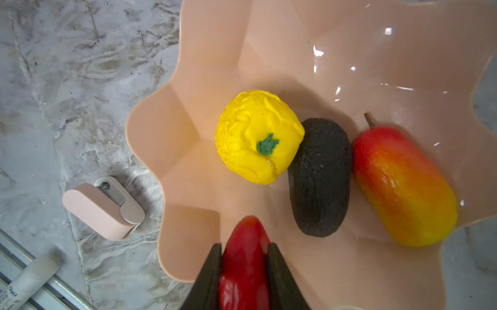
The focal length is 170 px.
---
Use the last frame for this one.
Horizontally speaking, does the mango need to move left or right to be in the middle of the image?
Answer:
left
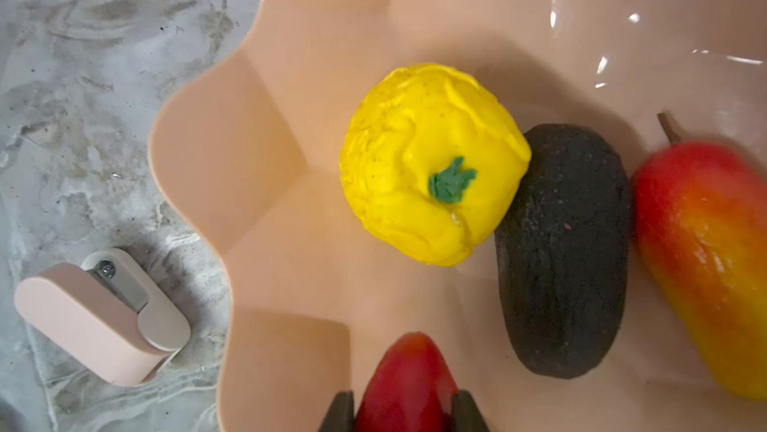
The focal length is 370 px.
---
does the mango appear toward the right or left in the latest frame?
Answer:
right
